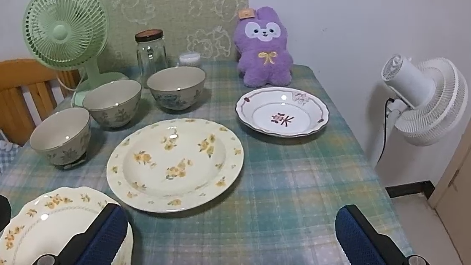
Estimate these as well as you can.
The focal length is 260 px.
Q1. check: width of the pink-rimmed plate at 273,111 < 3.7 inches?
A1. No.

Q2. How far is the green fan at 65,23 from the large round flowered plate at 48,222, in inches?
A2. Approximately 15.3 inches.

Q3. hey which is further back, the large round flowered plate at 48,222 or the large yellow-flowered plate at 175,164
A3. The large yellow-flowered plate.

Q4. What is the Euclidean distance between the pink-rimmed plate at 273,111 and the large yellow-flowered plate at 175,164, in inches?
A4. Approximately 9.0 inches.

